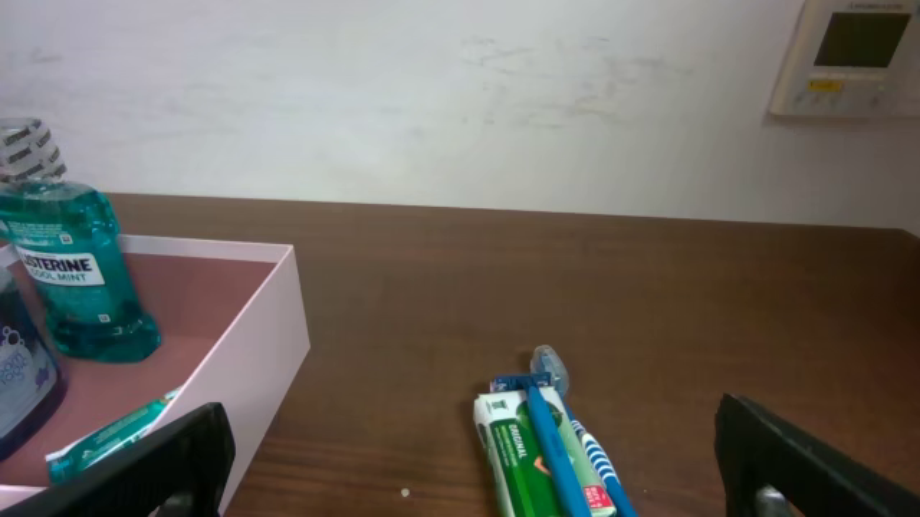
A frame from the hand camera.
If the arm is centered on the teal mouthwash bottle at pixel (59, 223) and needs to be centered on the blue toothbrush at pixel (544, 364), does it move left or right in the camera view?
right

Suppose a check flags an error unless the blue toothbrush at pixel (544, 364) sits right of the gripper from the camera's view. Would the check pass?
yes

Suppose two grippers wait at opposite side edges of the image. Which one, left or right, has the longer reach to the teal mouthwash bottle at pixel (59, 223)?
right

